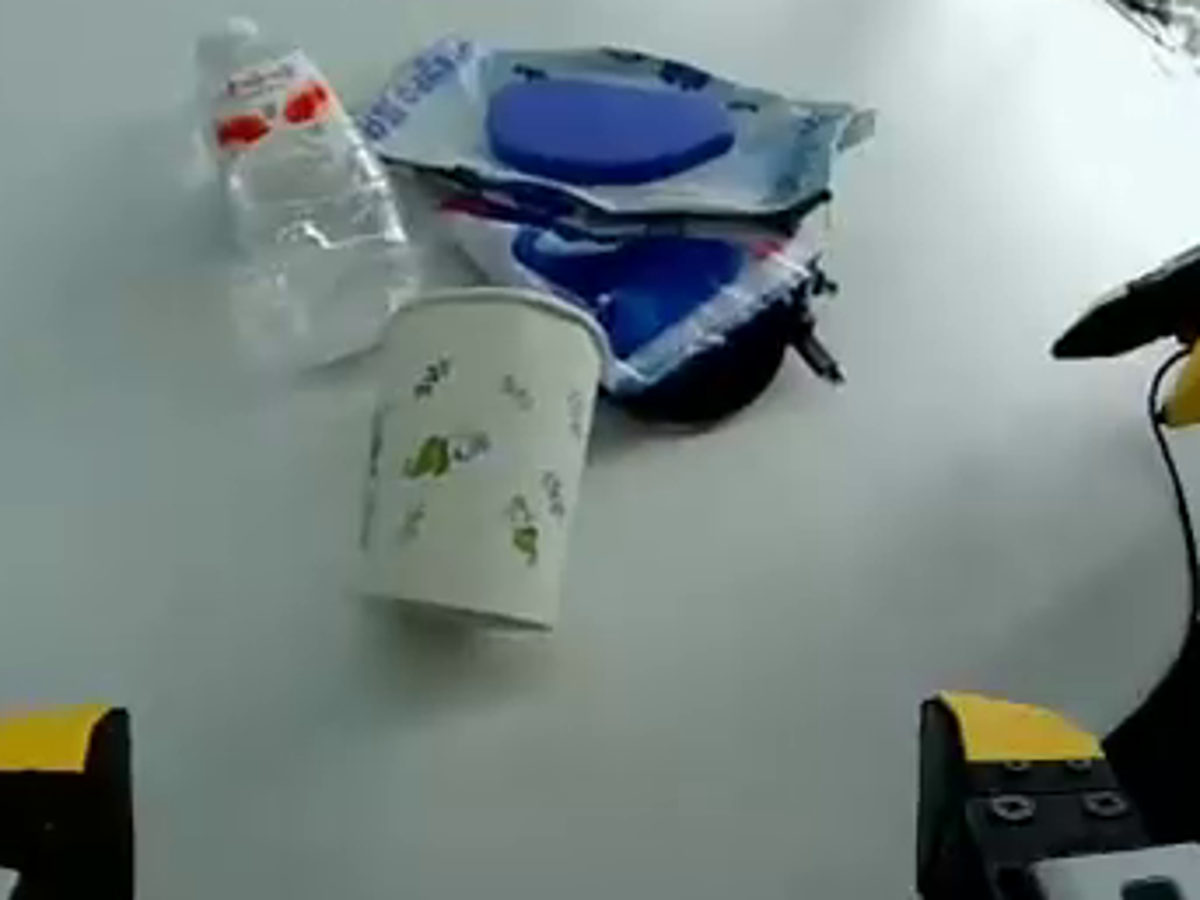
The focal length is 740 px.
### Does the paper cup measure wider than 140 millimetres across? True or false?
false

### Roughly how long would you say the paper cup is? Measure in millimetres. Reply in plain English.
The span of the paper cup along its longest direction is 82 millimetres.

### Depth to the paper cup, please. Measure in millimetres. Reply in plain English.
The range from the camera to the paper cup is 187 millimetres.

